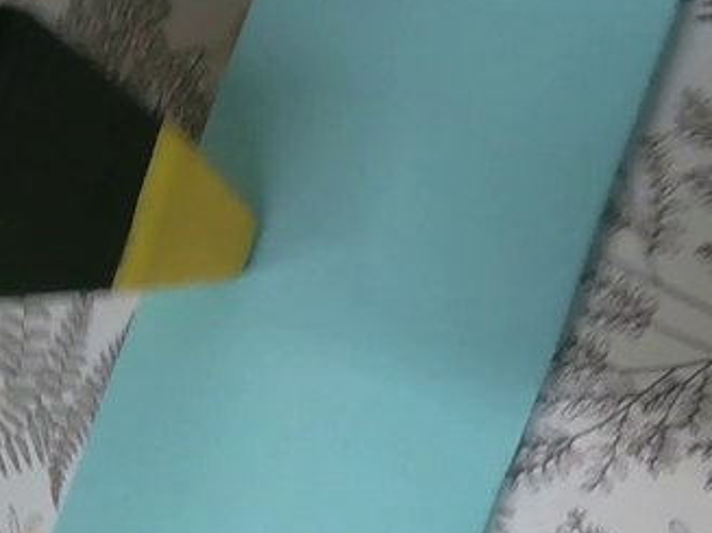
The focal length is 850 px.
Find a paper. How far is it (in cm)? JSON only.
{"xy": [305, 436], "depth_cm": 20.4}
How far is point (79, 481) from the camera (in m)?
0.225
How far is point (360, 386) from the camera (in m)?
0.203
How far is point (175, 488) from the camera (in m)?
0.210
